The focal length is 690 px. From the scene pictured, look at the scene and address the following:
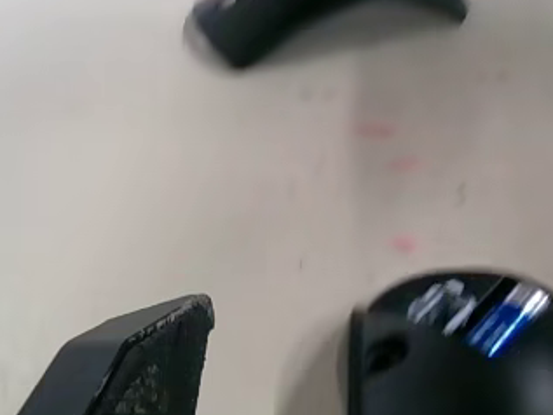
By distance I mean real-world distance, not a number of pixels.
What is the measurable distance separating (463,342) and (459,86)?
0.438 ft

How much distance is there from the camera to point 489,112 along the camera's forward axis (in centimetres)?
23.2

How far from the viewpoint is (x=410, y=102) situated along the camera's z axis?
24.0cm

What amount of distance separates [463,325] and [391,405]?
0.080 feet

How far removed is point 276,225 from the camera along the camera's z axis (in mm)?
200

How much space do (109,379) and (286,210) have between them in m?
0.136

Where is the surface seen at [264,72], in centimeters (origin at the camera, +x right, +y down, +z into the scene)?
(-0.4, -5.0, 26.2)

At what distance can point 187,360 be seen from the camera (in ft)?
0.309

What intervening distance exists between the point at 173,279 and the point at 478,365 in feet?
0.290

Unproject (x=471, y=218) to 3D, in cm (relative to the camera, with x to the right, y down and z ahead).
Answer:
(5.7, 0.3, 19.4)

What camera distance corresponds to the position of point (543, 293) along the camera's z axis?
14.8cm

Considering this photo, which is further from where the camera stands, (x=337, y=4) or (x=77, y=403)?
(x=337, y=4)

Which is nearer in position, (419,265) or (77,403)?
(77,403)

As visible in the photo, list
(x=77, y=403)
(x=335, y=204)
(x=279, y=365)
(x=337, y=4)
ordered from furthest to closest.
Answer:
(x=337, y=4) > (x=335, y=204) > (x=279, y=365) > (x=77, y=403)

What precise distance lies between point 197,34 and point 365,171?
11.0cm

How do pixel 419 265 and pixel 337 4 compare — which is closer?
pixel 419 265

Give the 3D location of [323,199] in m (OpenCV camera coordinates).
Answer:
(0.014, -0.002, 0.207)

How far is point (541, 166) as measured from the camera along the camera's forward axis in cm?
20.8

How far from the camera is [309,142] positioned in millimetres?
228

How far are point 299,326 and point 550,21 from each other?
18.3cm

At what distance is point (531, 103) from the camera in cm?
23.3

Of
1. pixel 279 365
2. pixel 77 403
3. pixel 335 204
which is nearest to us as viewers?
pixel 77 403

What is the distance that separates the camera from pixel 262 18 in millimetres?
262
